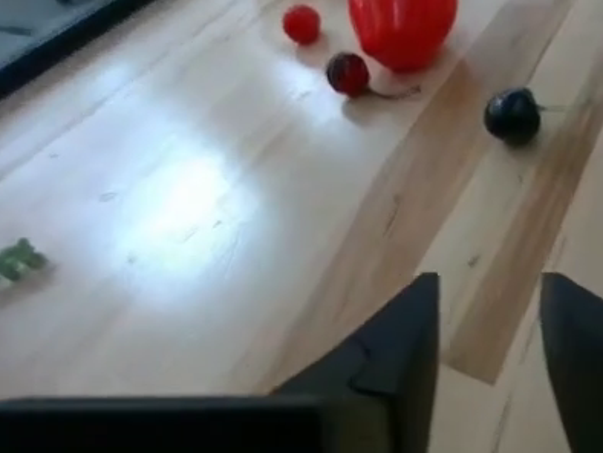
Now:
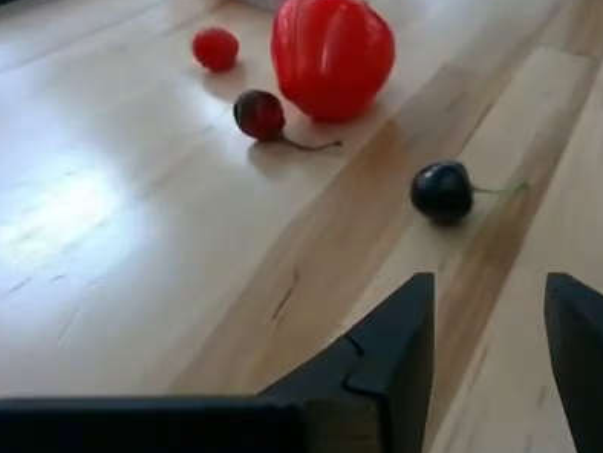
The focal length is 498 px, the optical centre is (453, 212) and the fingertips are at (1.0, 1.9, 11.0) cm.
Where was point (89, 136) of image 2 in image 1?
[209, 120]
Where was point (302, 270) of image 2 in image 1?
[401, 195]
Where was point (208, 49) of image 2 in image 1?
[295, 25]
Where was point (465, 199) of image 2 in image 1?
[533, 119]
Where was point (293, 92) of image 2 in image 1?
[373, 50]
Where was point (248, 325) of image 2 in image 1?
[364, 242]
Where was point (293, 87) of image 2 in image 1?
[372, 46]
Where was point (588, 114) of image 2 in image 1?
out of view
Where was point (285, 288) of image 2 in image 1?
[390, 211]
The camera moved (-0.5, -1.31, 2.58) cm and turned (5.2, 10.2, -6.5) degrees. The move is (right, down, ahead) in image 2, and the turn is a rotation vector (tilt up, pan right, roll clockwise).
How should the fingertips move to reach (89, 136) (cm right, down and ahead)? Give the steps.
Same point in image 1: (209, 120)
Lens distortion: small, but the shift is too small to rely on once the turn is undone
Depth by eye ~ 23.6 cm
Right of the camera ~ -17.5 cm
Down from the camera ~ -3.6 cm
From the fingertips = (right, down, depth) - fingertips = (-17.5, -3.6, 23.6) - (1.0, 1.9, 11.0) = (-18.5, -5.5, 12.6) cm
Between the fingers? no
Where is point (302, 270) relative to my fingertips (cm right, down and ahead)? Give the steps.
Same point in image 1: (401, 195)
Lens distortion: small
Corrected for the turn = (401, 195) rotated by (-5.2, -10.2, 6.5) degrees = (309, 229)
Shift in y = 229 - 270 = -41 px
Pixels from centre = 229 - 212 = 17 px
Depth = (focal length * move down - pixels from centre * move ahead) / shift = (498 * (-1.31) - 17 * 2.58) / (-41) = (-652.38 - 43.86) / (-41) = -696.24 / (-41) = 17.0 cm
Right of the camera = (x - centre x) * depth / focal length = (302 - 453) * 17.0 / 498 = -5.2 cm
Down from the camera = (y - centre y) * depth / focal length = (270 - 212) * 17.0 / 498 = 2.0 cm
From the fingertips = (right, down, depth) - fingertips = (-5.2, 2.0, 17.0) - (1.0, 1.9, 11.0) = (-6.2, 0.1, 6.0) cm
Between the fingers? no
